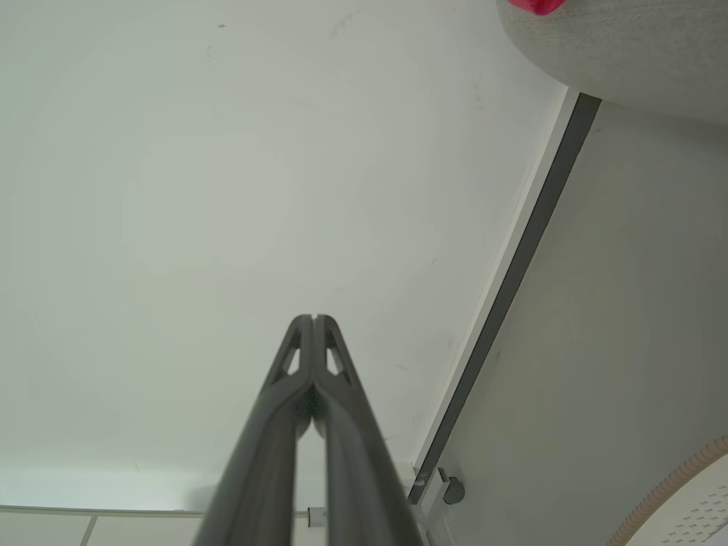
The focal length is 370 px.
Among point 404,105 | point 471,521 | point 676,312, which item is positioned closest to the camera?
point 676,312

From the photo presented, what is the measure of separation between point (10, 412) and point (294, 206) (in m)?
0.843

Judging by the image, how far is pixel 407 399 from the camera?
0.927 metres

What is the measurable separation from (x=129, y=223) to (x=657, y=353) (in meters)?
0.821

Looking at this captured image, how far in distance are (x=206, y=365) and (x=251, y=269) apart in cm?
26.8

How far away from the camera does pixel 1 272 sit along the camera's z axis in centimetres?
58.9

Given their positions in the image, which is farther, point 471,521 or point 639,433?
point 471,521

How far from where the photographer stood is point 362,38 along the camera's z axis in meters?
0.544

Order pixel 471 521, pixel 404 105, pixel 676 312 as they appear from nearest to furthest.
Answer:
pixel 676 312, pixel 404 105, pixel 471 521

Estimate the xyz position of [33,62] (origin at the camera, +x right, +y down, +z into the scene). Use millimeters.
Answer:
(-456, -296, 469)

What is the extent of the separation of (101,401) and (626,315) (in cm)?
103.9

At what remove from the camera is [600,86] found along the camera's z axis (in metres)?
0.327

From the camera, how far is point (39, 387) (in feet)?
2.373

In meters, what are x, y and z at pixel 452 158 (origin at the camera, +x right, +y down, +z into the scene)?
(0.143, -0.188, 0.653)

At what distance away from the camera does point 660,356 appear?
52.0 centimetres

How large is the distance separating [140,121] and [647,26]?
23.11 inches

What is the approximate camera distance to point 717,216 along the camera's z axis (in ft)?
1.553

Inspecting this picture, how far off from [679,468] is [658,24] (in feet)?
1.152

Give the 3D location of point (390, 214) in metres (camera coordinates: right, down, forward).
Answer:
(0.043, -0.103, 0.682)

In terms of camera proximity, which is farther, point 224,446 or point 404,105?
point 224,446

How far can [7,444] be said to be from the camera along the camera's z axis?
2.570 feet

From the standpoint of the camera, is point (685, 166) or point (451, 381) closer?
point (685, 166)

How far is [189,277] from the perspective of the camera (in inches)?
26.34
